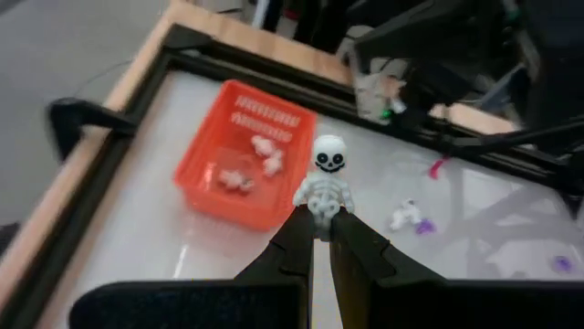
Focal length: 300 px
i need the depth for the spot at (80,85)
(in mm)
1288 mm
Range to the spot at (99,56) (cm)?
142.3 cm
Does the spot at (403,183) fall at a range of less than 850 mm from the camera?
yes
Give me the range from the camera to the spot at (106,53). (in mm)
1451 mm
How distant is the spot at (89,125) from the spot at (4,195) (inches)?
39.5 in
